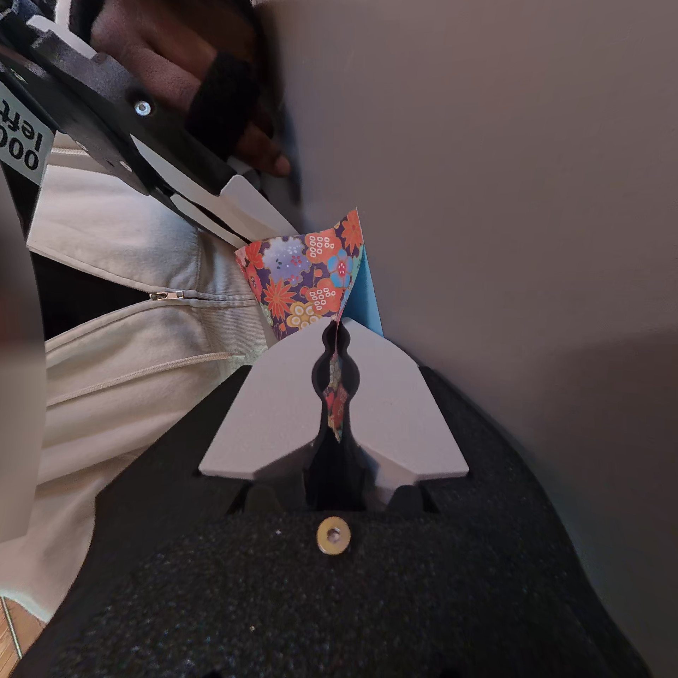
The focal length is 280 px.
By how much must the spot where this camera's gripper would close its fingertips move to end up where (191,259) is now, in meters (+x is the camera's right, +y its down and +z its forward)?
(-0.155, -0.077, 0.159)

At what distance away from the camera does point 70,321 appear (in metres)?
0.26

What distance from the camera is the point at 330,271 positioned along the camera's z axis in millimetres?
139

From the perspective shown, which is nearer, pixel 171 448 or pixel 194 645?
pixel 194 645

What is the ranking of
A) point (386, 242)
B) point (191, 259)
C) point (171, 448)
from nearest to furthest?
point (171, 448)
point (386, 242)
point (191, 259)

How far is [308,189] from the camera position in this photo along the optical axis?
0.493ft

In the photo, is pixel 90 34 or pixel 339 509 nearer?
pixel 90 34

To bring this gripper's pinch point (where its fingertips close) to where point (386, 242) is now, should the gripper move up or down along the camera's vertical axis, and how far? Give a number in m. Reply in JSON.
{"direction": "up", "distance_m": 0.028}

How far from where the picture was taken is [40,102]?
0.439 ft

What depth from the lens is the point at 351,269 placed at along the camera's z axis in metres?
0.13

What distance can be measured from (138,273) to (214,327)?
85mm

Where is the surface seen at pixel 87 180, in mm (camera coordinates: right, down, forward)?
(-258, -162, 292)

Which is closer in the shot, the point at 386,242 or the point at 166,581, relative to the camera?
the point at 166,581

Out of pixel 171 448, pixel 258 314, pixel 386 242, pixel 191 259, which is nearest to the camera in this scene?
pixel 171 448

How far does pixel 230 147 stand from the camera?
13.3 centimetres

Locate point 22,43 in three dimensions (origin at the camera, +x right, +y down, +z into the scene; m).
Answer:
(-0.120, -0.112, 0.108)

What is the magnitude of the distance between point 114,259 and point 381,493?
0.32 m

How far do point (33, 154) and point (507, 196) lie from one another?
0.709ft

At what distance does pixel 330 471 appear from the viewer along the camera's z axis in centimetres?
21.5

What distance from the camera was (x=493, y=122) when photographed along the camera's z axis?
64 mm

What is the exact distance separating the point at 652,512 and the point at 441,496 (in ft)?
0.13

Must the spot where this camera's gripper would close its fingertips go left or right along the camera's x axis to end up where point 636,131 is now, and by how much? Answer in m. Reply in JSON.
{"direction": "right", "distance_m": 0.049}

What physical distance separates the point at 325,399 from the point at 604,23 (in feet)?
0.46

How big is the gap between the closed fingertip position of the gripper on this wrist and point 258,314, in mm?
222

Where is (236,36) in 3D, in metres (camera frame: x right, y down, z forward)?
(-0.052, -0.155, 0.146)

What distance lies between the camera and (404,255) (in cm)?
9.9

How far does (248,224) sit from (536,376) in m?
0.13
